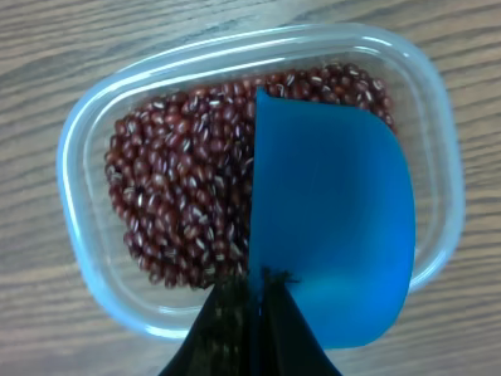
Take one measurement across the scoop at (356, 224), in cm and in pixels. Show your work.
Actual size ~ 4.4 cm
Edges: (252, 219), (414, 227)
Size in the image = sqrt((414 - 252)**2 + (227 - 219)**2) = 162 px
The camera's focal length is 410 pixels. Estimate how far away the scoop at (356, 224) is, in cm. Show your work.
Distance from the camera = focal length * actual size / size in the image = 410 * 4.4 / 162 = 11.1 cm
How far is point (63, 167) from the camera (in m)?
0.16
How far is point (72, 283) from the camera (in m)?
0.24
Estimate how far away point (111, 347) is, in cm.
24.5
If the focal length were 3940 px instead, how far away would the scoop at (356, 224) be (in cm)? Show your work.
Distance from the camera = focal length * actual size / size in the image = 3940 * 4.4 / 162 = 107.0 cm
